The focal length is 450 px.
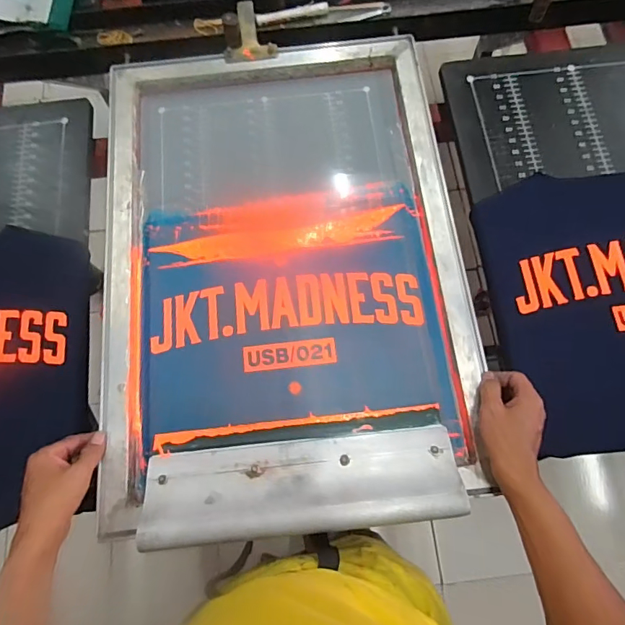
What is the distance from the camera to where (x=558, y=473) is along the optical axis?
1250 mm

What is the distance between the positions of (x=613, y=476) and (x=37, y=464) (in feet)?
4.512

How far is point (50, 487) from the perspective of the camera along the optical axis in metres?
0.459

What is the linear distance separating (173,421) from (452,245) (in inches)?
16.51

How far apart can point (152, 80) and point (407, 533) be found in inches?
48.30

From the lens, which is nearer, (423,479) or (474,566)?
(423,479)

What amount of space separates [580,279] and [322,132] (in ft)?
1.359

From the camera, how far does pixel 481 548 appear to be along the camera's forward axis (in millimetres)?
1143

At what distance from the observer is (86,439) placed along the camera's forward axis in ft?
1.722

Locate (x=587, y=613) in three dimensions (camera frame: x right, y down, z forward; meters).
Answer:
(0.240, 0.262, 0.392)

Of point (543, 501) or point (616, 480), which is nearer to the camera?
point (543, 501)

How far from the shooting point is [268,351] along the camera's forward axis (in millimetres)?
578

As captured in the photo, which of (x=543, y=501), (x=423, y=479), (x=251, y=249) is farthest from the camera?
(x=251, y=249)

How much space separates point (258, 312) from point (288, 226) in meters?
0.130

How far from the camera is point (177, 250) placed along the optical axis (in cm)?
62.3

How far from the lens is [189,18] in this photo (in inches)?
28.93

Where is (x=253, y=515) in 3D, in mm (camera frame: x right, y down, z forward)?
(-62, 216, 478)

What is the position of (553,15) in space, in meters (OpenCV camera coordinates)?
(0.381, -0.468, 0.710)

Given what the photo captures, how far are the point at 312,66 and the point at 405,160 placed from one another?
0.685 feet

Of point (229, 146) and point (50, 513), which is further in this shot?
point (229, 146)

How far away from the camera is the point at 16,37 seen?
0.705m

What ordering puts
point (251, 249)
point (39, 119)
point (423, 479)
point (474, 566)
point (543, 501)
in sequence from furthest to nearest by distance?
point (474, 566)
point (39, 119)
point (251, 249)
point (423, 479)
point (543, 501)

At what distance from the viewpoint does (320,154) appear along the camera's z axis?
65.9cm
